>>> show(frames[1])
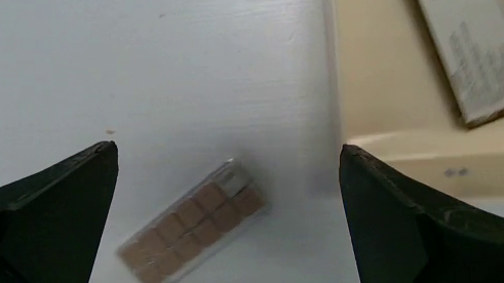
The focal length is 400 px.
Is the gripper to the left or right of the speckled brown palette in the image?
right
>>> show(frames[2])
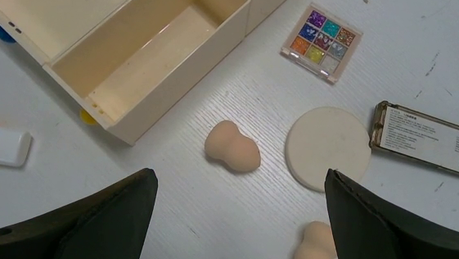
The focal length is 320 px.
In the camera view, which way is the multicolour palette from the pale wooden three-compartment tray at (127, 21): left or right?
right
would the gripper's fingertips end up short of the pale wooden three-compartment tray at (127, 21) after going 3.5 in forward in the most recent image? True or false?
True
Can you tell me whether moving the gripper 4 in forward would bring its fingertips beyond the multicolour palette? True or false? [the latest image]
False
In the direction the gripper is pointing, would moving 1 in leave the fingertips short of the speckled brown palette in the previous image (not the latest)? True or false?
True
